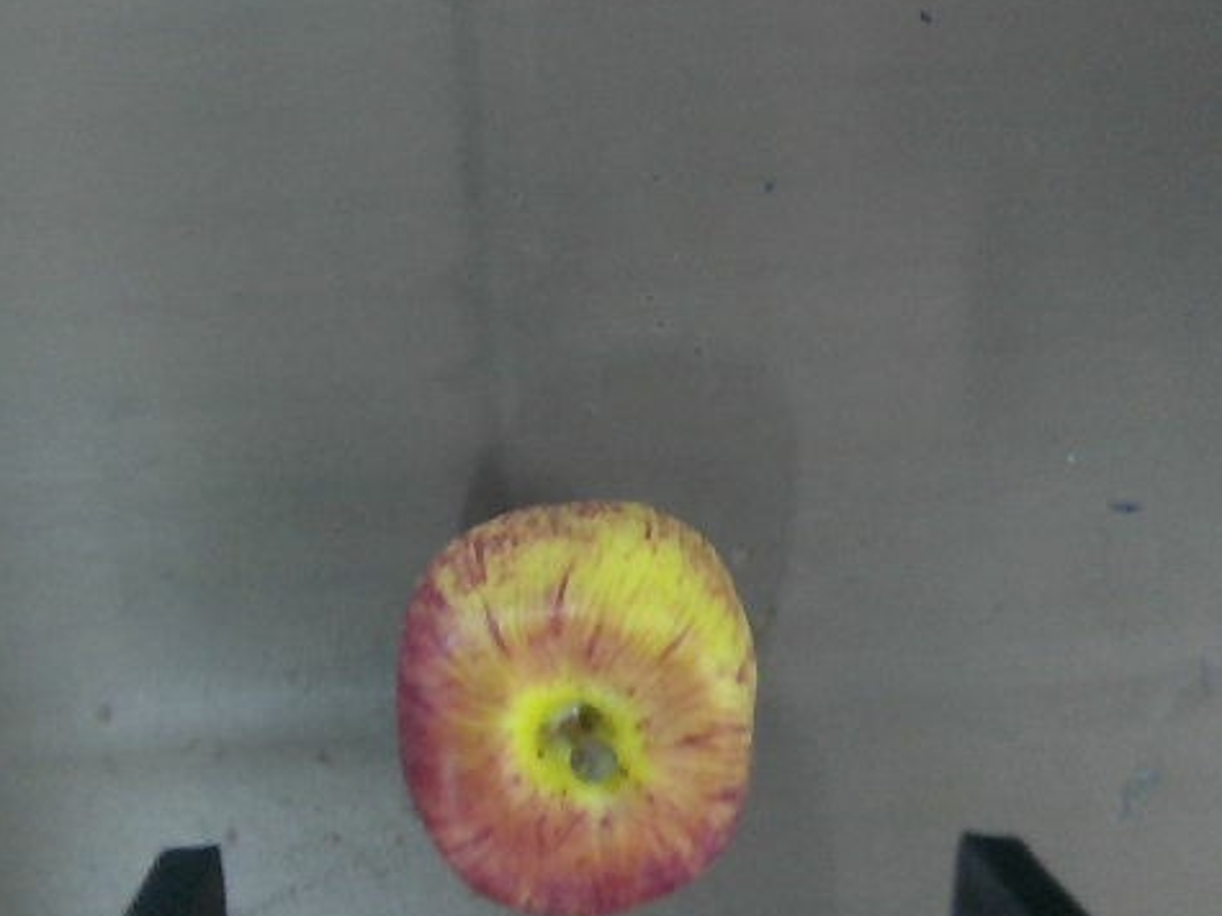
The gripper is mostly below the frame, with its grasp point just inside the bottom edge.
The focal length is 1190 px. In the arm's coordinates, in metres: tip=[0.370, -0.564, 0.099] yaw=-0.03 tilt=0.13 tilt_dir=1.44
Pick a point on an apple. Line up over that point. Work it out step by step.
Apple: pixel (577, 665)
Where the gripper would land: (567, 807)
Error right in the picture ≈ 0.001 m
Error up in the picture ≈ 0.023 m
Picture right, in the arm's axes = (cos(yaw), sin(yaw)) = (cos(-0.03), sin(-0.03)) = (1.000, -0.030)
Picture up, in the arm's axes = (-sin(yaw), cos(yaw)) = (0.030, 1.000)
Move = error right × picture right + error up × picture up = 0.001 × (1.000, -0.030) + 0.023 × (0.030, 1.000) = (0.002, 0.023) m
Goal = tip + move = (0.370, -0.564) + (0.002, 0.023) = (0.372, -0.541) m
Distance to move = √(0.002² + 0.023²) = 0.023 m
Already lined up (within 0.02 m)? 0.023 ≥ 0.02, so no
